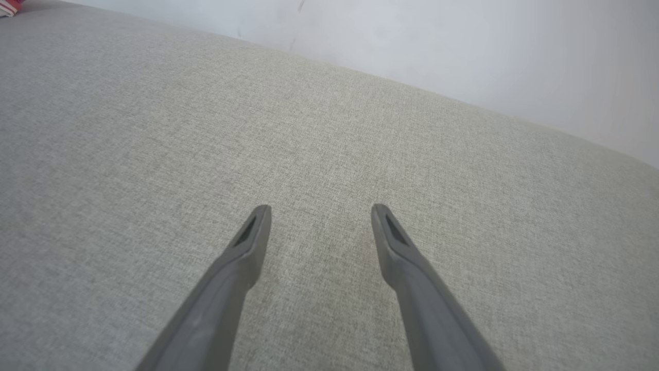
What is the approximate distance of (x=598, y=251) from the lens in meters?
0.15

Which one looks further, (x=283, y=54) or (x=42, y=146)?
(x=283, y=54)

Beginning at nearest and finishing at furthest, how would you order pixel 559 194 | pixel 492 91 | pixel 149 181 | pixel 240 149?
pixel 149 181
pixel 240 149
pixel 559 194
pixel 492 91

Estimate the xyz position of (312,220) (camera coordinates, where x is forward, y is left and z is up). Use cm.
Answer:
(13.4, 0.8, -1.9)

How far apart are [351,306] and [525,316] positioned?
0.09m

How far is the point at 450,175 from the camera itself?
0.17 metres

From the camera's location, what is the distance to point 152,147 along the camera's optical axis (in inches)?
5.90

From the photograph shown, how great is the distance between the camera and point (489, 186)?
0.17 m

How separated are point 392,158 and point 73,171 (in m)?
0.19

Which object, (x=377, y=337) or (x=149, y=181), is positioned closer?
(x=377, y=337)

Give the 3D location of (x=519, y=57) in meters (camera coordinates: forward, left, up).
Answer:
(0.341, -0.266, 0.177)

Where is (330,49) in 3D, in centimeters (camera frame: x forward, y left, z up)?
(41.4, -0.5, 22.3)

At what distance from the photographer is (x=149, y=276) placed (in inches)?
4.24

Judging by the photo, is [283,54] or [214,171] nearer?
[214,171]

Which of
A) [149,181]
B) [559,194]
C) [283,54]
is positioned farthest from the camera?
[283,54]

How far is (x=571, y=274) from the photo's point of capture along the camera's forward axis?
138mm

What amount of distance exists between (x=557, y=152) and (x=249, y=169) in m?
0.26

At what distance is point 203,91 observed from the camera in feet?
0.63

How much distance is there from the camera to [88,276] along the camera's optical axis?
10.5 cm

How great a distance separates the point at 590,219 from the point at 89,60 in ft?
1.33

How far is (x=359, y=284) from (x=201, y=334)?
7.6cm

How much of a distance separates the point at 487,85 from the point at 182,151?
42.4 cm

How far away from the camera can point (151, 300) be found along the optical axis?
0.10m
